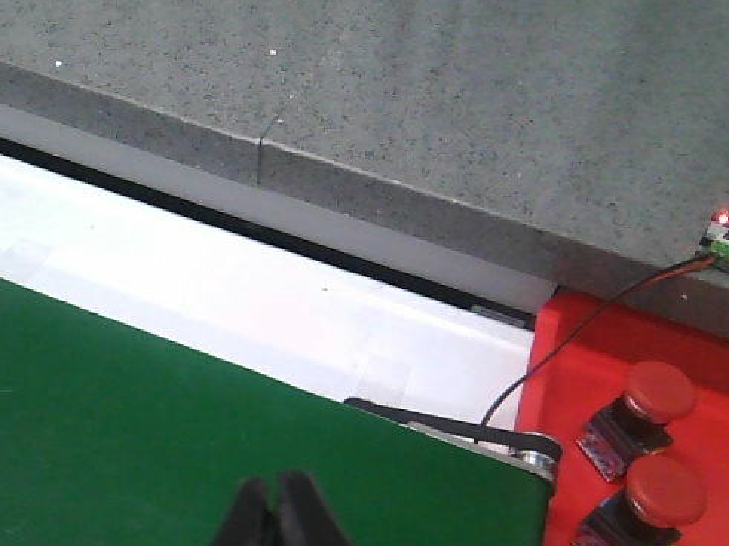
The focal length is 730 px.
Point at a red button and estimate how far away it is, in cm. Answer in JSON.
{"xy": [664, 491], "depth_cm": 36.1}
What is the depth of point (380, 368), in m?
0.496
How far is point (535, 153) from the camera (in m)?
0.506
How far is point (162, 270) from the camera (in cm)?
54.3
